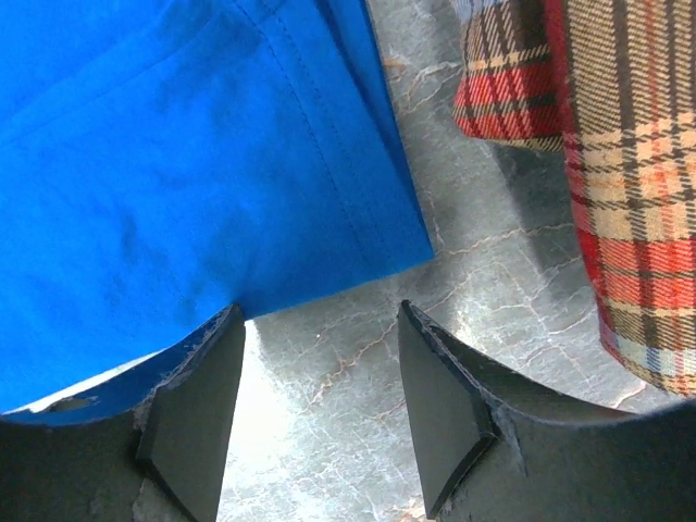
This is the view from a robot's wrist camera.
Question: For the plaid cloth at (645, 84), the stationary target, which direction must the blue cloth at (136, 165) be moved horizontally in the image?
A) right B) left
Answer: A

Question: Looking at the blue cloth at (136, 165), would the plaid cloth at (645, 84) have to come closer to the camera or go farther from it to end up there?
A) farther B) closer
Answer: A

